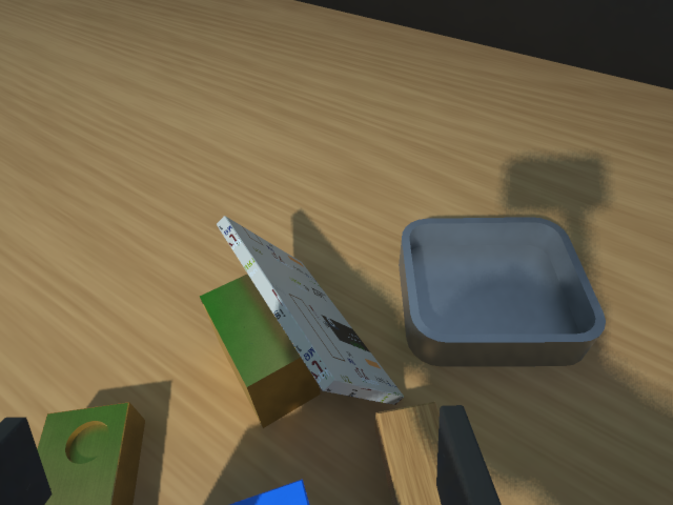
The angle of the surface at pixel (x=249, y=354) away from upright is 90 degrees.
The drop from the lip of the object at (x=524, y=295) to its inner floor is 2.4 cm.
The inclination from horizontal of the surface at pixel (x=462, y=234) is 90 degrees.
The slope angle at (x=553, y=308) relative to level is 0 degrees.
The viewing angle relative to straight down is 42 degrees.
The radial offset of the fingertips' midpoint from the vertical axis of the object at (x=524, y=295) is 19.7 cm.
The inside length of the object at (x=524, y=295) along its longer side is 10.6 cm.
